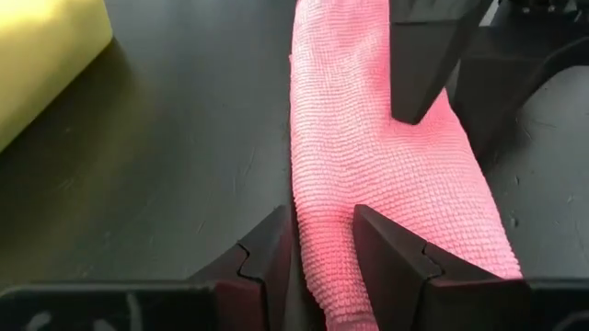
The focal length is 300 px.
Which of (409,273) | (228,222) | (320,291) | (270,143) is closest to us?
(409,273)

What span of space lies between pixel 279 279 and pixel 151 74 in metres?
0.157

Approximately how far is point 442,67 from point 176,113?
131 mm

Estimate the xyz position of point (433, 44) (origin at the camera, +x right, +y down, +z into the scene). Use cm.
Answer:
(4.6, -4.2, 10.0)

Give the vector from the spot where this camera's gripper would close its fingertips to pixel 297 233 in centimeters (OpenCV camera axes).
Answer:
(-1.0, 0.8, 1.4)

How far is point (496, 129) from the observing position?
0.446 feet

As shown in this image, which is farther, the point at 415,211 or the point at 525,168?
the point at 525,168

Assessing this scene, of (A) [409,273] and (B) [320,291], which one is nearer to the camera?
(A) [409,273]

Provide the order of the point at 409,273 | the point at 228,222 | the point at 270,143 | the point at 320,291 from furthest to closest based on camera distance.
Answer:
the point at 270,143, the point at 228,222, the point at 320,291, the point at 409,273

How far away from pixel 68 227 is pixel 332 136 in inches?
4.56

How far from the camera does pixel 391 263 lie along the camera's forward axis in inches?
2.91

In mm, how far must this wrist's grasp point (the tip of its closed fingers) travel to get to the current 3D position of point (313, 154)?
29

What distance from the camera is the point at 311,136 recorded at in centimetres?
12.8

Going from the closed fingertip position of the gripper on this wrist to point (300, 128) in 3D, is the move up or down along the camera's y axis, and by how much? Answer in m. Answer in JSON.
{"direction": "up", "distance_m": 0.037}

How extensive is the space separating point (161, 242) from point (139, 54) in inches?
5.21

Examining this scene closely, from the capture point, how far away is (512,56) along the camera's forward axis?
131 mm

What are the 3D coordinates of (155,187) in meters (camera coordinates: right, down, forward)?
(-0.064, 0.008, 0.135)

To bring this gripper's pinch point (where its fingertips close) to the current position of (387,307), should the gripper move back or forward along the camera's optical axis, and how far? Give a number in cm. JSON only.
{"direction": "back", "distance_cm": 3.2}

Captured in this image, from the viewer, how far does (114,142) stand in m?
0.148

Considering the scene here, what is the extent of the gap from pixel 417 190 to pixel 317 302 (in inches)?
2.11

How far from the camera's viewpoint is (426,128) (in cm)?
12.5

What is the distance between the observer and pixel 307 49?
0.151 m

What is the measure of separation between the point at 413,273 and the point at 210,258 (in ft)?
0.268

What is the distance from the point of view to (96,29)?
0.555ft

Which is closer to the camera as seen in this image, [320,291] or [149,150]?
[320,291]

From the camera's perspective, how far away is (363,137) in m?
0.123

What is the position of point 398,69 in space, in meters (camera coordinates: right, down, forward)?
(0.037, -0.036, 0.108)
